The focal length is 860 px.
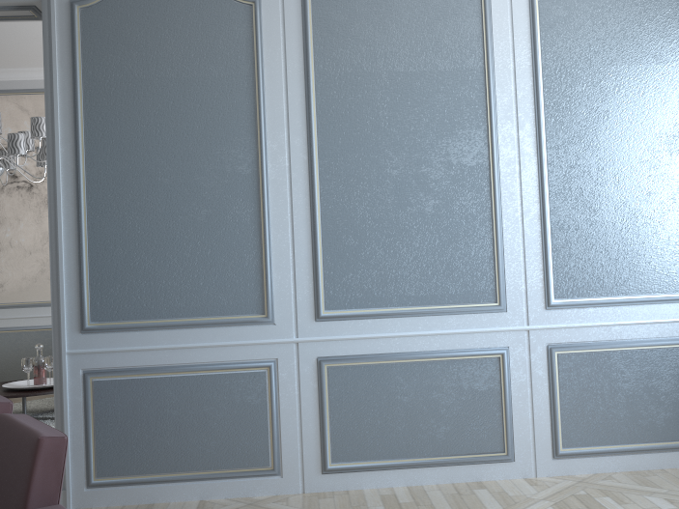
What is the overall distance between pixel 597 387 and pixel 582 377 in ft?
0.27

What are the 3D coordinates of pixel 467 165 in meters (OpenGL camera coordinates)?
(0.57, 0.40, -3.80)

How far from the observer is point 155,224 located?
12.2 ft

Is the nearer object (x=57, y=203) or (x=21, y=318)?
(x=57, y=203)

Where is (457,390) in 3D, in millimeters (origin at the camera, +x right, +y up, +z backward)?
(521, -601, -3786)

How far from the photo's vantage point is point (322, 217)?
12.4 feet

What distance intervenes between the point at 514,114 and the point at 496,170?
27cm

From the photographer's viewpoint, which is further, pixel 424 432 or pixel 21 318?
pixel 21 318

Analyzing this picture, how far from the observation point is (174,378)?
3728 mm

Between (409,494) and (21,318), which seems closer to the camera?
(409,494)

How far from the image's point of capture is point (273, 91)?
3.77 meters

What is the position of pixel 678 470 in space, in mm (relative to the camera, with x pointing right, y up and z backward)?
(1505, -960, -3784)

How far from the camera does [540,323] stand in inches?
150

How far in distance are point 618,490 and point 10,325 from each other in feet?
17.8

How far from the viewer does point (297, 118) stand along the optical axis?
377 cm

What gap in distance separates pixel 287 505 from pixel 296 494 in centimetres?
17

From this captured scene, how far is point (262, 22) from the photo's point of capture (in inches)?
148

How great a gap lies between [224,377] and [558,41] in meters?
2.12

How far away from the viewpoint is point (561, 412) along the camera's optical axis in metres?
3.81

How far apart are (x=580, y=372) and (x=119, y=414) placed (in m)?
2.03

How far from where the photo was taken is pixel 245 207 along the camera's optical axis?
375 centimetres
